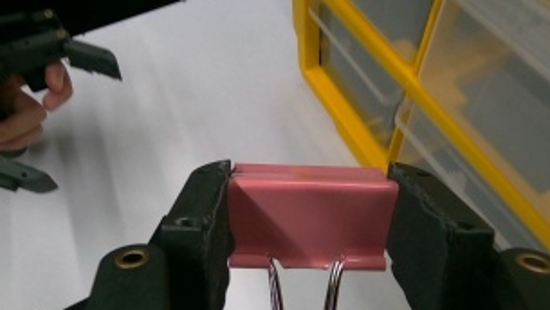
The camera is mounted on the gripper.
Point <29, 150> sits 0.375m from the camera.
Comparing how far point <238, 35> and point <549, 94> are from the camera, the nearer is point <549, 94>.
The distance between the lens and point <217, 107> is 0.387m.
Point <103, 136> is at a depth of 0.379m.
